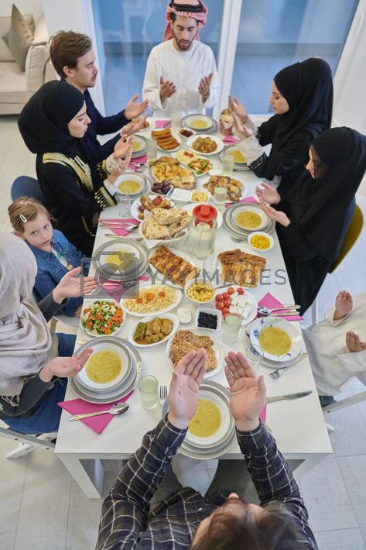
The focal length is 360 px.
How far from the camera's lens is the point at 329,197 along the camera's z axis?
1917 mm

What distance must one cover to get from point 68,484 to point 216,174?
2.09 m

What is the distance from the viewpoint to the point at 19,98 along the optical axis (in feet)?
13.9

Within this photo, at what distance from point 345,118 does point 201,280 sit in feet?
11.9

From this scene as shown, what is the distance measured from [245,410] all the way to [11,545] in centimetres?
147

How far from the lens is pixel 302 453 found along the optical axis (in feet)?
4.44

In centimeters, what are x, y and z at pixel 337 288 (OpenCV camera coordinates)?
(131, 11, 303)

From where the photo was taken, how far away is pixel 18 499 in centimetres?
192

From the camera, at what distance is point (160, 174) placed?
2.39m

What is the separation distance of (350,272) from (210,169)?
5.34 ft

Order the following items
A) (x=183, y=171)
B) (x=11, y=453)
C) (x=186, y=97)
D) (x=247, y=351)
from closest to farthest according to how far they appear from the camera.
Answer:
(x=247, y=351), (x=11, y=453), (x=183, y=171), (x=186, y=97)

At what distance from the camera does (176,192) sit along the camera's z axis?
2287 millimetres

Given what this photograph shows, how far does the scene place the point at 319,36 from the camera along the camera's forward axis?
14.4 feet

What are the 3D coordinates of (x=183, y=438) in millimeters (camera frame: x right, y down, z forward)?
(3, 576, 1262)

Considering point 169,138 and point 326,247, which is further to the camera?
point 169,138

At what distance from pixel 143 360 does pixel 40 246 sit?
0.83 metres

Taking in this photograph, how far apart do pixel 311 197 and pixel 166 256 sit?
89 centimetres

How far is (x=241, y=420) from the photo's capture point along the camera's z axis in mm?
1274

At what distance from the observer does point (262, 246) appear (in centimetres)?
202

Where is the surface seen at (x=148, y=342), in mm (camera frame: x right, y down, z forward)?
(-152, 302, 1598)

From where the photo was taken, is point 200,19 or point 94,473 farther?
point 200,19

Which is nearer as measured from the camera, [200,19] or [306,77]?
[306,77]

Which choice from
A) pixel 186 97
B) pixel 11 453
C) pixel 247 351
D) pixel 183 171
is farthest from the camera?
pixel 186 97
